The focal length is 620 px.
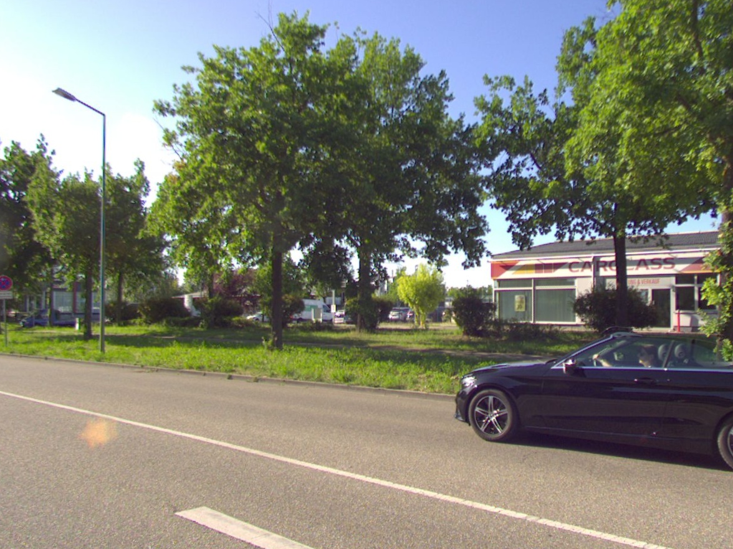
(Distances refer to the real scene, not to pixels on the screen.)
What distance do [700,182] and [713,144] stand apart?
2654 millimetres

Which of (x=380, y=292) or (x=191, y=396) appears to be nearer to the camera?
(x=191, y=396)

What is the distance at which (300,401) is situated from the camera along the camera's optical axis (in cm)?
1172

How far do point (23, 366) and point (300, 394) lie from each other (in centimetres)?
1227

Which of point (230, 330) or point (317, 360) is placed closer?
point (317, 360)

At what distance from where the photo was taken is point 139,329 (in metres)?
43.6

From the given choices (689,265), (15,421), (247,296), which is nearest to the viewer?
(15,421)

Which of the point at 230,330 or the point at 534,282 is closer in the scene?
the point at 534,282

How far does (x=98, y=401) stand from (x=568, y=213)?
534 inches

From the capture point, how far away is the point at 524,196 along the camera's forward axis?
19.4m

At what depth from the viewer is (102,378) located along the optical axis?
16.3 m

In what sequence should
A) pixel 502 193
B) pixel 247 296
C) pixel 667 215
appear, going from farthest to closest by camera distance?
1. pixel 247 296
2. pixel 502 193
3. pixel 667 215

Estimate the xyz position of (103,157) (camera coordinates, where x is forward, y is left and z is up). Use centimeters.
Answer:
(2214, 903, 393)

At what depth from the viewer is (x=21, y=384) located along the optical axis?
14512mm

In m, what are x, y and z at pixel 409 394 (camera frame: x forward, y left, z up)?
(12.02, -0.85, -2.27)

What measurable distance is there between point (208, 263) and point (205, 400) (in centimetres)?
838

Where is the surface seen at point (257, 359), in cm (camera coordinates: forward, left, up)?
(1799, 311, -239)

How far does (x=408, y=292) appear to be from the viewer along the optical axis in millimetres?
39504

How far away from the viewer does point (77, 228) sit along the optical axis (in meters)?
25.9

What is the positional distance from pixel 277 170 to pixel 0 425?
9209 mm

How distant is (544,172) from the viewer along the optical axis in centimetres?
1933

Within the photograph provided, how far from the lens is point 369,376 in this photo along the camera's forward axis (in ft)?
44.4

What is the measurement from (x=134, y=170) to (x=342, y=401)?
20190 mm
